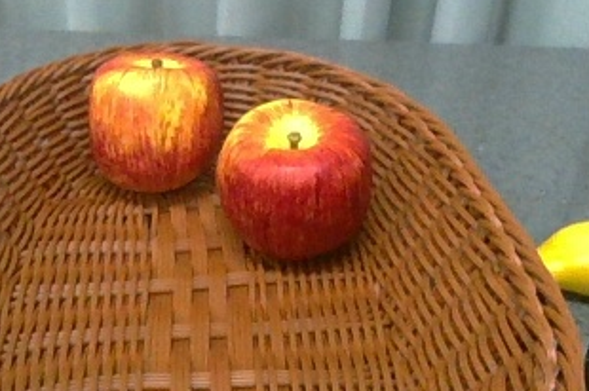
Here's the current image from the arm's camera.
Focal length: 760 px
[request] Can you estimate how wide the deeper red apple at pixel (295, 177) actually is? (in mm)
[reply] 69 millimeters
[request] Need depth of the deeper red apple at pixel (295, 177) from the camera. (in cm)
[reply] 31.4 centimeters
